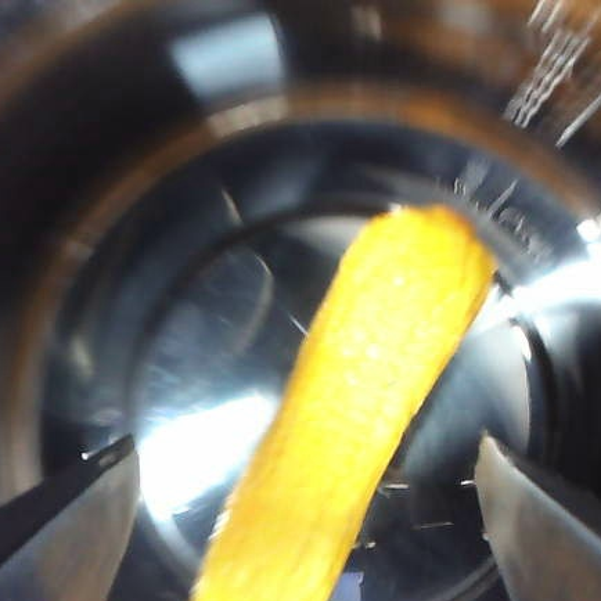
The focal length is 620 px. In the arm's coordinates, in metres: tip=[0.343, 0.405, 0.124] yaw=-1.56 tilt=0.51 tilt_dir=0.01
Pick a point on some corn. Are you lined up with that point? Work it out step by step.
Corn: pixel (341, 431)
Where the gripper would land: (309, 448)
Offset right in the picture ≈ 0.007 m
Offset up in the picture ≈ 0.004 m
Picture right, in the arm's axes = (cos(yaw), sin(yaw)) = (cos(-1.56), sin(-1.56)) = (0.011, -1.000)
Picture up, in the arm's axes = (-sin(yaw), cos(yaw)) = (1.000, 0.011)
Move = offset right × picture right + offset up × picture up = 0.007 × (0.011, -1.000) + 0.004 × (1.000, 0.011) = (0.004, -0.007) m
Target = tip + move = (0.343, 0.405) + (0.004, -0.007) = (0.347, 0.398) m
Length of the move = √(0.004² + (-0.007)²) = 0.008 m
Lined up (within 0.02 m)? 0.008 < 0.02, so yes
